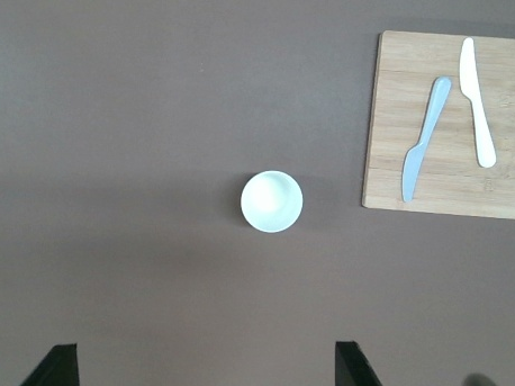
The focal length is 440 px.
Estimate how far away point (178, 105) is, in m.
0.609
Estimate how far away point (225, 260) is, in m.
0.633
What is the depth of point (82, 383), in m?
0.660
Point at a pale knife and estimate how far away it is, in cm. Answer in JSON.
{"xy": [469, 70], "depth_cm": 58.3}
